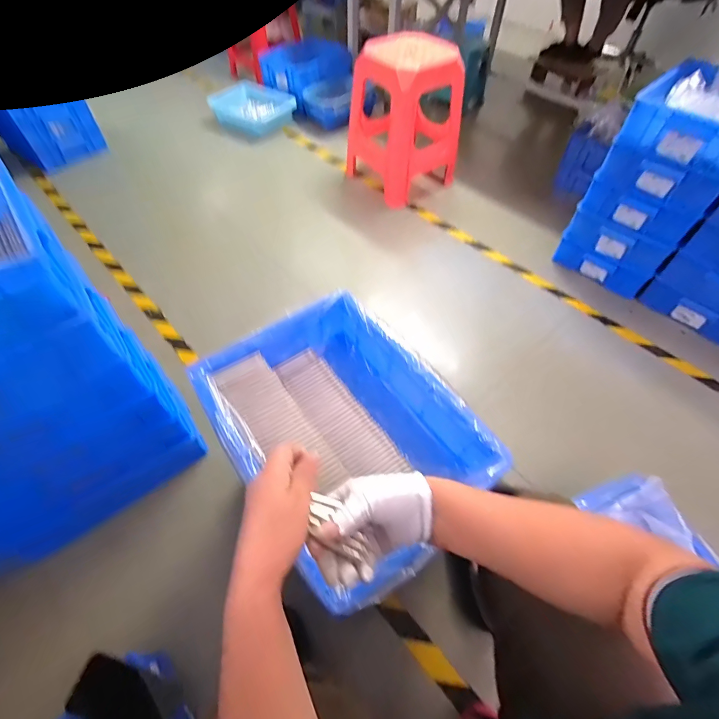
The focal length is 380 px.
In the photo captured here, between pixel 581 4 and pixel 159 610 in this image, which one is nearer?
pixel 159 610

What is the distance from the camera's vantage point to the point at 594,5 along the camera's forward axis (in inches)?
66.02

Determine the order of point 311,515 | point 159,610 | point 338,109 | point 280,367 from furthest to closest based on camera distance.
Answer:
point 338,109
point 159,610
point 280,367
point 311,515

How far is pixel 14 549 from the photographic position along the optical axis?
685 millimetres

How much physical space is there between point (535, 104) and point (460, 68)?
1.09 metres

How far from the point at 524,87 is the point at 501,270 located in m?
1.37

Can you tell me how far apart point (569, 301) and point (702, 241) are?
0.34 meters

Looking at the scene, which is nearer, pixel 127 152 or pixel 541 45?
pixel 127 152

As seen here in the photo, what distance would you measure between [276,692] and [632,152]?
132.1 cm

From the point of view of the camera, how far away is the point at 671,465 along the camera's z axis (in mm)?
1181

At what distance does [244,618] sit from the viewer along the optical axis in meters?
0.29

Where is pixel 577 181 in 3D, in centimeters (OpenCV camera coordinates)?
(82.9, -67.5, 143.8)

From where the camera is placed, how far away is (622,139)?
39.45 inches

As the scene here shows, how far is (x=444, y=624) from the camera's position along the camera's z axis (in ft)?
2.50

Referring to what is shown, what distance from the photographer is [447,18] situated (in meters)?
2.03

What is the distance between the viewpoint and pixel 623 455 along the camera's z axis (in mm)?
1265

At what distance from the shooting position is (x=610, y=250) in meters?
1.18

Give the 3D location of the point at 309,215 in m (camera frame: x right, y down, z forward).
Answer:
(-0.207, -0.589, 1.550)

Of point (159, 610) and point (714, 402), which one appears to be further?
point (714, 402)

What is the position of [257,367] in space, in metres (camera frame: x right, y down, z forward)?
(-0.168, 0.014, 0.623)

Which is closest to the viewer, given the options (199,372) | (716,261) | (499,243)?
(199,372)

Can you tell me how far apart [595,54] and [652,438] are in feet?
6.28

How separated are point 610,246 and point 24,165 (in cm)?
232.5
